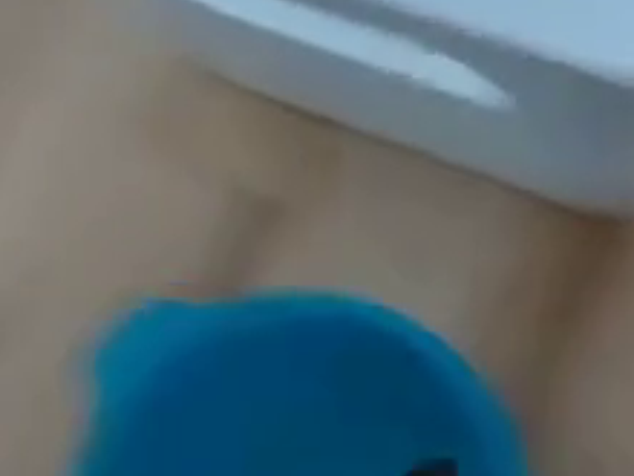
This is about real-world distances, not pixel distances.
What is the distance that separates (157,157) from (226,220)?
0.02m

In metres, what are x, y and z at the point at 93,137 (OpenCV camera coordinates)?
(-0.042, -0.019, 0.203)

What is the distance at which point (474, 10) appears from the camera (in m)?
0.19

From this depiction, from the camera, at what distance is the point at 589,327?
6.66 inches

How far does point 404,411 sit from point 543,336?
4.9 centimetres

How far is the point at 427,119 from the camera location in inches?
6.75

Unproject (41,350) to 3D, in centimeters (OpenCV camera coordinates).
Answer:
(-5.1, 2.2, 19.4)

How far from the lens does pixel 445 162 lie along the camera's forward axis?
0.604ft

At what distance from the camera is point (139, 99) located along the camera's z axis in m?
0.20

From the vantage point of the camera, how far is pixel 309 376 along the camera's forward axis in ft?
0.44

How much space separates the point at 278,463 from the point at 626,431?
6.7 cm

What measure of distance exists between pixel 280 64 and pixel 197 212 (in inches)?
1.34

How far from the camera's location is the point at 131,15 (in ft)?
0.68

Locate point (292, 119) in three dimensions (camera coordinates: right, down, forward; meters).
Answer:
(-0.004, -0.023, 0.194)

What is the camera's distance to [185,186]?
0.643 ft

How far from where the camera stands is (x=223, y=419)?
13.4 centimetres

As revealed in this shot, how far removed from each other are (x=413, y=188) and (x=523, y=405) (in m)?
0.05

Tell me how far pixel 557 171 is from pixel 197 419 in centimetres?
7.6
